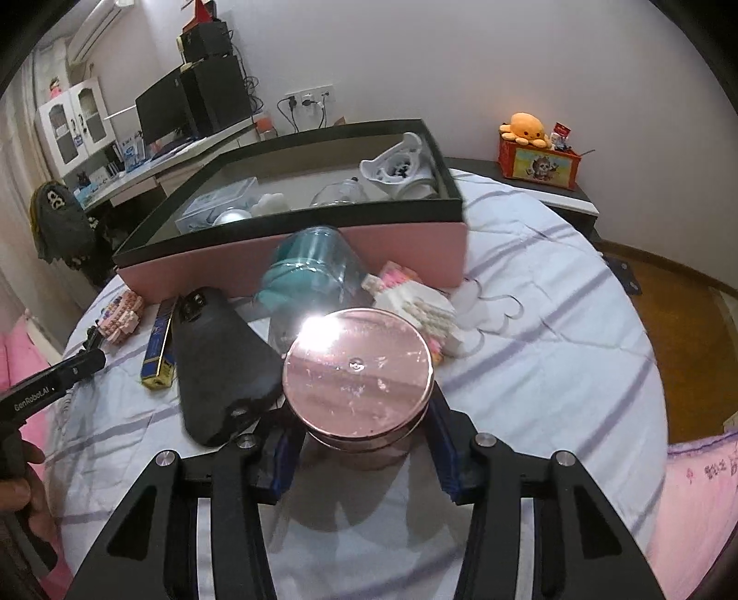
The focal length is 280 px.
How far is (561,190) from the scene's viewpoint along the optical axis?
85.5 centimetres

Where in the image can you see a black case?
(217, 360)

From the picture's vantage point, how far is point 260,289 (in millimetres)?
150

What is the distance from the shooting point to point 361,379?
3.34 inches

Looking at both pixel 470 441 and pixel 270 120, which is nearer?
pixel 470 441

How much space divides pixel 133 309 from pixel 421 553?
0.256 meters

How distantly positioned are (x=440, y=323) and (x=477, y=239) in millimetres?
103

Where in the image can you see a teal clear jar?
(314, 268)

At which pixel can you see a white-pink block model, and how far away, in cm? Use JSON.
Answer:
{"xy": [420, 305], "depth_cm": 12.8}

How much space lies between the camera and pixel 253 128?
1.054 metres

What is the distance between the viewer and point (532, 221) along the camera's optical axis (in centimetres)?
20.4

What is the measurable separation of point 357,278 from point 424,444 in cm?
9.1

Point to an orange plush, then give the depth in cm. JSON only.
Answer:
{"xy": [528, 127], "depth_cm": 75.0}

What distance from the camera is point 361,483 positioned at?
105mm

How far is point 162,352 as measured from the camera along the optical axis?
156 millimetres

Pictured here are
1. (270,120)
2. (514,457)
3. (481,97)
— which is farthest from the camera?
(270,120)

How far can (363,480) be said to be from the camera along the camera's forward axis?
0.347 ft

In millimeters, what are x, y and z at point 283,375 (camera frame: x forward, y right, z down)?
(87, -26, 19)

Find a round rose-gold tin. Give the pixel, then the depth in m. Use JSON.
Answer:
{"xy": [358, 374], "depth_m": 0.086}

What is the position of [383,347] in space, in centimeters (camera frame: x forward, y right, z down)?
(9.2, 0.6, 1.0)

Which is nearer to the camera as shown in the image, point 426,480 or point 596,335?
point 426,480

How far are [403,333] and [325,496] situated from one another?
7.7cm
